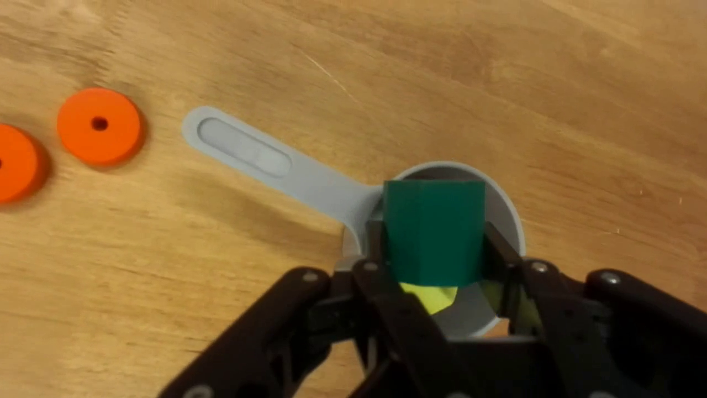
If the arm swaps the places of the orange disc near <99, 126> and the green block near <433, 209>, which way does the green block near <433, 209> travel in the image, right or left?
Answer:
Left
After a horizontal flip of this frame, like a selfie preview, where would the orange disc near <99, 126> appear: right or left?
Answer:
Right
Measuring distance in pixels from the image's bottom edge, which of the green block near <433, 209> or the orange disc near <99, 126> is closer?
Answer:
The green block
